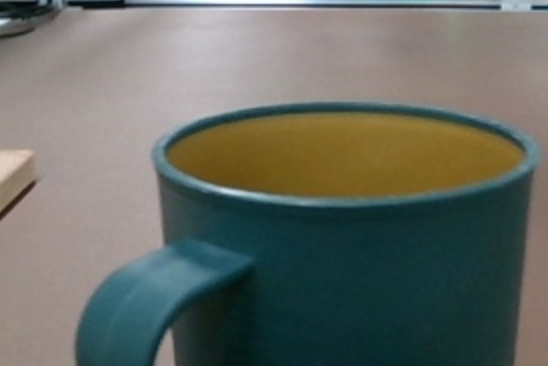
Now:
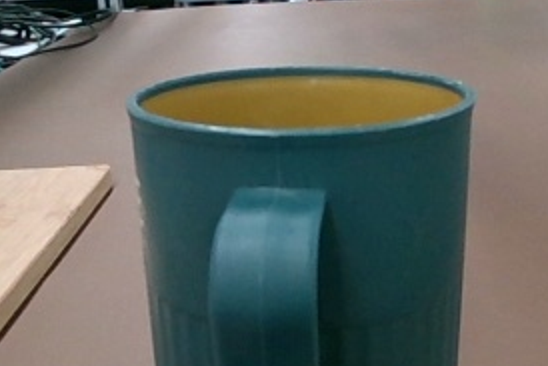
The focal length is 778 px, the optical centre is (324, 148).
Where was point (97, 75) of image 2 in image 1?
[29, 63]
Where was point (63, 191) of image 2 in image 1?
out of view
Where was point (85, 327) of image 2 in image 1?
out of view
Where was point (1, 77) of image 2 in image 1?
out of view
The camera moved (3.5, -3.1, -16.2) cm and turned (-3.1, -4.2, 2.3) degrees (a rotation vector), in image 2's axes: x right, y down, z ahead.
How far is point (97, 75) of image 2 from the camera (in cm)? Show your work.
In image 1: (29, 63)
Lens distortion: small
Without the rotation = (29, 63) rotated by (3.1, 4.2, -2.3) degrees = (87, 33)
Shift in y = 33 − 75 = -42 px
Pixels from centre = 33 − 148 = -115 px
Depth = (focal length × move down − pixels from centre × move ahead) / shift = (778 × (-3.1) − (-115) × (-16.2)) / (-42) = (-2411.8 − 1863) / (-42) = -4274.8 / (-42) = 101.8 cm
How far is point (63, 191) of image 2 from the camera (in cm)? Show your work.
In image 1: out of view, so can't triangulate
Depth by eye ≈ 57.2 cm
